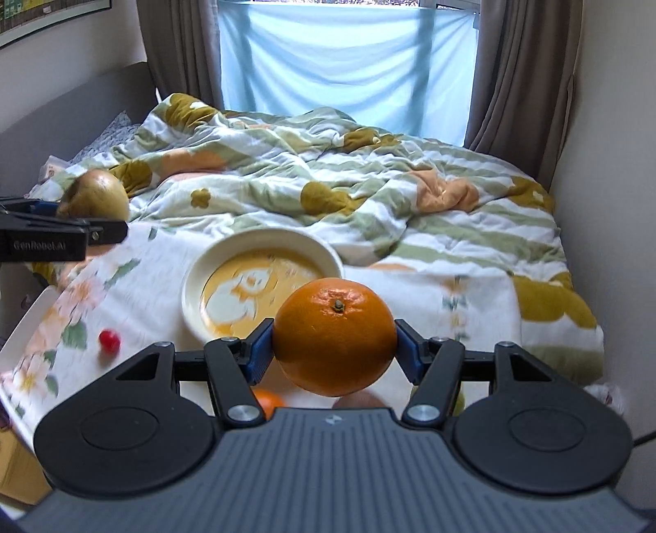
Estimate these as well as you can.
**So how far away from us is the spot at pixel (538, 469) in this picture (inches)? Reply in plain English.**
Seen from the camera, the spot at pixel (538, 469) lies at a depth of 1.3 in.

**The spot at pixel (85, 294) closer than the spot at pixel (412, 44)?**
Yes.

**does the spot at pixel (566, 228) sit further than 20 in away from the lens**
Yes.

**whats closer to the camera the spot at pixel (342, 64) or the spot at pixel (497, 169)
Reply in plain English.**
Of the spot at pixel (342, 64) and the spot at pixel (497, 169), the camera is closer to the spot at pixel (497, 169).

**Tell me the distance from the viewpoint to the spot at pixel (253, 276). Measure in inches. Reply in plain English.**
The depth of the spot at pixel (253, 276) is 15.3 in.

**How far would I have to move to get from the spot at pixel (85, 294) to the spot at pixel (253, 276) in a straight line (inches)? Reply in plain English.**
The actual distance between the spot at pixel (85, 294) and the spot at pixel (253, 276) is close to 11.1 in.

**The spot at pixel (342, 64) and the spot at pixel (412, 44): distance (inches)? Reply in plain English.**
The direct distance between the spot at pixel (342, 64) and the spot at pixel (412, 44) works out to 13.9 in.

